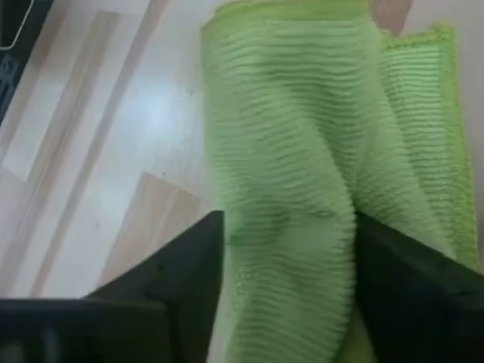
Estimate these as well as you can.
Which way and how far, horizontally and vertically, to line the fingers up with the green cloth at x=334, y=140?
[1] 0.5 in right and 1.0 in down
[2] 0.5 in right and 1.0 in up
2
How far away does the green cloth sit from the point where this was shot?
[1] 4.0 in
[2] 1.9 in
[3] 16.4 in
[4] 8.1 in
1
